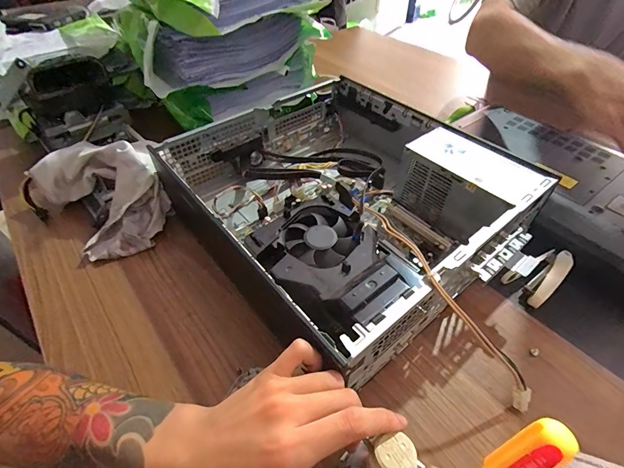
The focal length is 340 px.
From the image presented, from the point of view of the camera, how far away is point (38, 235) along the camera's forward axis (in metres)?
0.49

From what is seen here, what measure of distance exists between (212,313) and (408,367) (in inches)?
10.97

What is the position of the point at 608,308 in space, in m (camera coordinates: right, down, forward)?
(0.336, 0.085, 0.382)

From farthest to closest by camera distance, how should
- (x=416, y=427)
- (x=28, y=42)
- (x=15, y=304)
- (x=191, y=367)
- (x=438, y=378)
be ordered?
(x=15, y=304), (x=28, y=42), (x=191, y=367), (x=438, y=378), (x=416, y=427)

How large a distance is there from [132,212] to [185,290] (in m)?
0.13

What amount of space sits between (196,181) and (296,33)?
0.30m

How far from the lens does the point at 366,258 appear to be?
1.097 feet

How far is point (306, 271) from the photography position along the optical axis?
0.33 metres

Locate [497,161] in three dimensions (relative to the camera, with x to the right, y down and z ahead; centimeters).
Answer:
(22.1, -8.6, 40.2)

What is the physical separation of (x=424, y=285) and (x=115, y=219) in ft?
1.32

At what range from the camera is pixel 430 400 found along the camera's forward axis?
31.6 centimetres

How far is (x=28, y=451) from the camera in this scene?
25.7 centimetres

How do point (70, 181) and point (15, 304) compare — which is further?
point (15, 304)

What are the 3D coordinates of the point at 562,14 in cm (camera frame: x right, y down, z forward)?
(48.7, -42.7, 65.5)

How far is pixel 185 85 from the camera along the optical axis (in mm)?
543

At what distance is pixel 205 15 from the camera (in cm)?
50.1

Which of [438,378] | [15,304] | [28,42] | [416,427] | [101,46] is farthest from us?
[15,304]

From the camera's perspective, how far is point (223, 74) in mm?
565

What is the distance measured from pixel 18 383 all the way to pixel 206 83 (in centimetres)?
47.4

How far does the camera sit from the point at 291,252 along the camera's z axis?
0.34 m

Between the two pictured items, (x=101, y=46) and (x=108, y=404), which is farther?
(x=101, y=46)

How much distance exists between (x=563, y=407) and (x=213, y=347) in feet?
1.33

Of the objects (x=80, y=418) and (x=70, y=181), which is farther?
(x=70, y=181)
